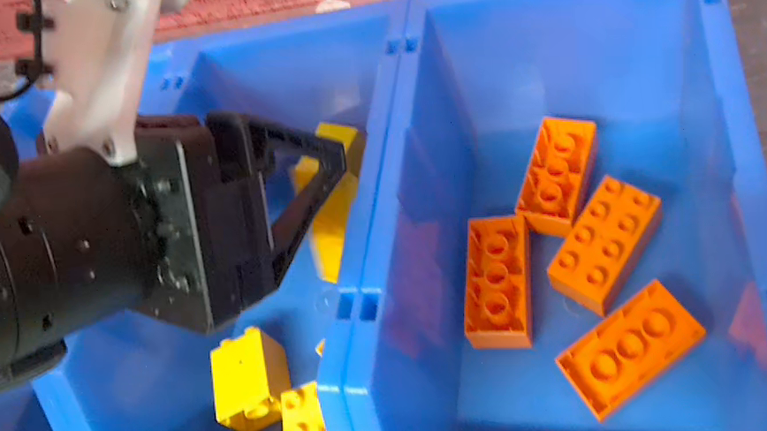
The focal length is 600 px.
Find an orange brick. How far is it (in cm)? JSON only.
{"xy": [651, 329], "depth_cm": 29.0}
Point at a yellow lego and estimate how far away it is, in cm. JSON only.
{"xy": [251, 370], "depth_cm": 32.9}
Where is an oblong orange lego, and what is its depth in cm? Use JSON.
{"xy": [598, 256], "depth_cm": 30.9}
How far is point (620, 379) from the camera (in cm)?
28.4
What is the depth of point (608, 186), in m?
0.327
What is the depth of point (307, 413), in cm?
29.6
